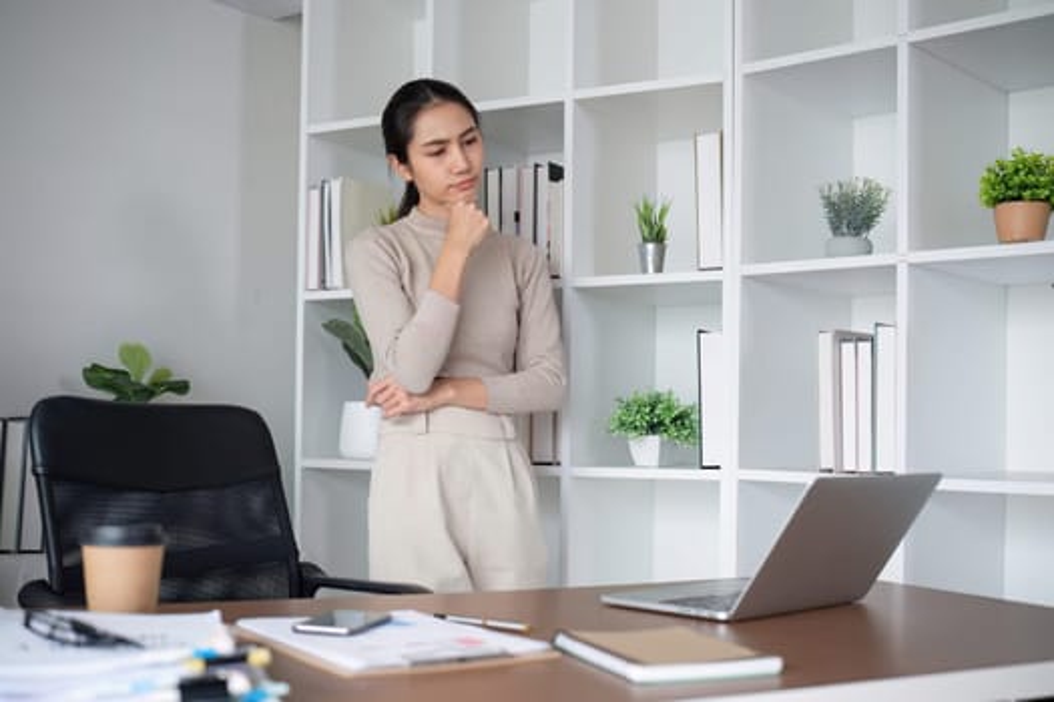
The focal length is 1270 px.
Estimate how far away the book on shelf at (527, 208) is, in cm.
319.5
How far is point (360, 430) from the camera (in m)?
3.28
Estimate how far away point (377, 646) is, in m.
1.17
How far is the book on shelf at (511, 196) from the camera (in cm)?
322.3
